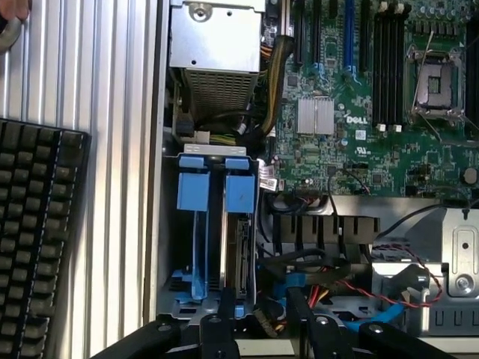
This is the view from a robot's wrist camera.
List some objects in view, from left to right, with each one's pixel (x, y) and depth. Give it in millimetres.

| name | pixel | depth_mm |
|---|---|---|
| black keyboard | [43, 169] | 315 |
| silver heatsink | [316, 116] | 343 |
| green motherboard | [375, 91] | 355 |

